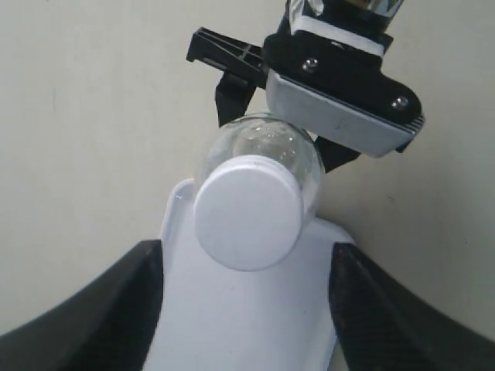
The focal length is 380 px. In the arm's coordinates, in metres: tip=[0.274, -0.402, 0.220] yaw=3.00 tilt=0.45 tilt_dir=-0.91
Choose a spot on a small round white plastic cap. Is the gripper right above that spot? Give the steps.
Small round white plastic cap: pixel (248, 204)
Where the gripper would land: (262, 259)
Gap right in the image ≈ -0.005 m
Gap up in the image ≈ 0.019 m
Image right, in the arm's axes = (cos(yaw), sin(yaw)) = (cos(3.00), sin(3.00)) = (-0.990, 0.141)
Image up, in the arm's axes = (-sin(yaw), cos(yaw)) = (-0.141, -0.990)
Move = gap right × image right + gap up × image up = -0.005 × (-0.990, 0.141) + 0.019 × (-0.141, -0.990) = (0.002, -0.020) m
Target = tip + move = (0.274, -0.402) + (0.002, -0.020) = (0.276, -0.422) m
Length of the move = √(0.002² + (-0.020)²) = 0.02010 m
Lined up (within 0.02 m)? 0.02010 ≥ 0.02, so no
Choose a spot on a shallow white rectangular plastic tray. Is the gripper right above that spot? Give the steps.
Shallow white rectangular plastic tray: pixel (229, 320)
Where the gripper would land: (262, 259)
Gap right in the image ≈ -0.101 m
Gap up in the image ≈ -0.130 m
Image right, in the arm's axes = (cos(yaw), sin(yaw)) = (cos(3.00), sin(3.00)) = (-0.990, 0.141)
Image up, in the arm's axes = (-sin(yaw), cos(yaw)) = (-0.141, -0.990)
Move = gap right × image right + gap up × image up = -0.101 × (-0.990, 0.141) + (-0.130) × (-0.141, -0.990) = (0.118, 0.114) m
Target = tip + move = (0.274, -0.402) + (0.118, 0.114) = (0.392, -0.288) m
Length of the move = √(0.118² + 0.114²) = 0.164 m
Lined up (within 0.02 m)? 0.164 ≥ 0.02, so no
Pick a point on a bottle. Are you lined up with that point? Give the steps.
Bottle: pixel (260, 175)
Where the gripper would land: (262, 259)
Gap right in the image ≈ 0.000 m
Gap up in the image ≈ 0.028 m
Image right, in the arm's axes = (cos(yaw), sin(yaw)) = (cos(3.00), sin(3.00)) = (-0.990, 0.141)
Image up, in the arm's axes = (-sin(yaw), cos(yaw)) = (-0.141, -0.990)
Move = gap right × image right + gap up × image up = 0.000 × (-0.990, 0.141) + 0.028 × (-0.141, -0.990) = (-0.004, -0.028) m
Target = tip + move = (0.274, -0.402) + (-0.004, -0.028) = (0.270, -0.430) m
Length of the move = √((-0.004)² + (-0.028)²) = 0.028 m
Lined up (within 0.02 m)? 0.028 ≥ 0.02, so no
